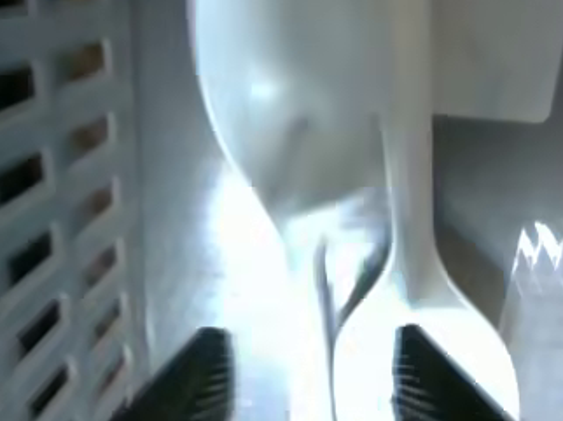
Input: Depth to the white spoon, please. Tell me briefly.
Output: Maybe 4.2 inches.
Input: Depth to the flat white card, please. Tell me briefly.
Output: Maybe 3.9 inches.
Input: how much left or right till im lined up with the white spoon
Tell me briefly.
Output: Maybe 0.2 inches left.
